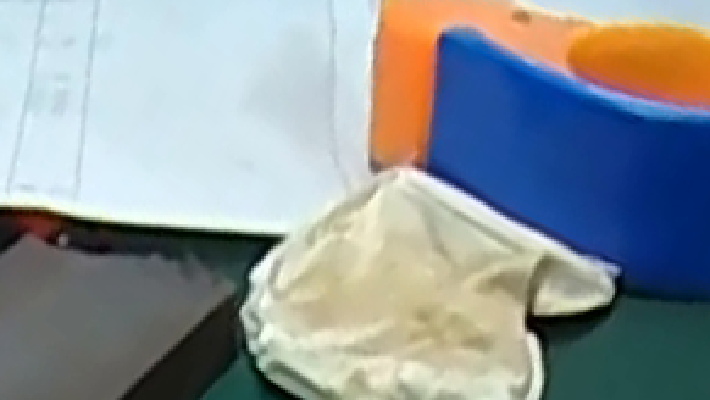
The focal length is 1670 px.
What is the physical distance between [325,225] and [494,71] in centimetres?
7.0

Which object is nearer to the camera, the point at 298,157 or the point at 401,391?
the point at 401,391

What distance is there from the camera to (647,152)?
1.640 ft

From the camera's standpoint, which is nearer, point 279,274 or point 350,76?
point 279,274

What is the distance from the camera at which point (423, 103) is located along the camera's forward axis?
54.2cm

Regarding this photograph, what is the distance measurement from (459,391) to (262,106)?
17.1 centimetres

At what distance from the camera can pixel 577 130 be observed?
50.6cm

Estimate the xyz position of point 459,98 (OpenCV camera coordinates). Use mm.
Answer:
(33, -32, 532)

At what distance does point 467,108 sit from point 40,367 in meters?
0.17

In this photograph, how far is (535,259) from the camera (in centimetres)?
47.9

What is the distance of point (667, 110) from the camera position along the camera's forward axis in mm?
480

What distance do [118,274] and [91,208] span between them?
0.06 metres

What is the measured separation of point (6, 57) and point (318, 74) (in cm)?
11.3

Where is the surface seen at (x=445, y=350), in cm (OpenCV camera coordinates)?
(2.4, 4.0, 44.5)

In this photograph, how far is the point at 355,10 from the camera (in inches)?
24.50

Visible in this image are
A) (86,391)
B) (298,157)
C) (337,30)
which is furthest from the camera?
(337,30)

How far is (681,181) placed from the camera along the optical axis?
50.2cm

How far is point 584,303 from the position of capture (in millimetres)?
489

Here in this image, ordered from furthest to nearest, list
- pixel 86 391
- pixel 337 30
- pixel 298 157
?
pixel 337 30, pixel 298 157, pixel 86 391

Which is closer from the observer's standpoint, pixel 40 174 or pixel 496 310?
pixel 496 310

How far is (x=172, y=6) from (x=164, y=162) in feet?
0.33

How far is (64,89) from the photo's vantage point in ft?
1.93

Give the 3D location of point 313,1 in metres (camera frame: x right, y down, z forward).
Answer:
(-0.016, -0.075, 0.636)
